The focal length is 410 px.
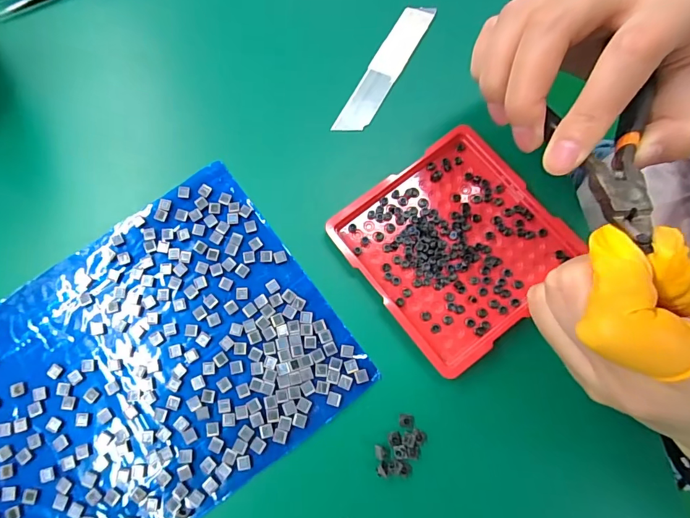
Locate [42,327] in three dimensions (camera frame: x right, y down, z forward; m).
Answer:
(-0.160, 0.036, 0.201)

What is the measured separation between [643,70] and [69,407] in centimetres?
27.7

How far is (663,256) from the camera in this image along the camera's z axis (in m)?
0.137

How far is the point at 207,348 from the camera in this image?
0.203 metres

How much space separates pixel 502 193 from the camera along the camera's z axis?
0.763 ft

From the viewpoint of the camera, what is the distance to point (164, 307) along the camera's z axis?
0.208m

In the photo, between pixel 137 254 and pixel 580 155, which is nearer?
pixel 580 155

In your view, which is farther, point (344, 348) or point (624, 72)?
point (344, 348)

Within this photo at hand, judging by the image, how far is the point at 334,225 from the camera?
21.7 centimetres

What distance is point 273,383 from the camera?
0.658 feet

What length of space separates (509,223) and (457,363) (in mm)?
82

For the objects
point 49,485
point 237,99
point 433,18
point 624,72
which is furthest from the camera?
point 237,99

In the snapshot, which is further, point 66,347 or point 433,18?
point 433,18

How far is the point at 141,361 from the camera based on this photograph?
0.200 metres

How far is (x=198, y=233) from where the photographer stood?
0.217 m

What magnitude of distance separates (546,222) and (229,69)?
1.623ft

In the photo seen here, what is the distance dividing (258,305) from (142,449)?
89 millimetres

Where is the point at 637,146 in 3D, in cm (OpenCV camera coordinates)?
(11.0, -4.3, 16.7)

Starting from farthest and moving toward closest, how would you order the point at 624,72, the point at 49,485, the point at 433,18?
the point at 433,18, the point at 49,485, the point at 624,72

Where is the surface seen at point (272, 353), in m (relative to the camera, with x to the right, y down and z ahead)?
(-0.038, 0.048, 0.204)

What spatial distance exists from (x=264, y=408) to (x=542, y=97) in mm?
182

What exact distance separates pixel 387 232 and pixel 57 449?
199 mm

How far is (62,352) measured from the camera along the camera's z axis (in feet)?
0.652
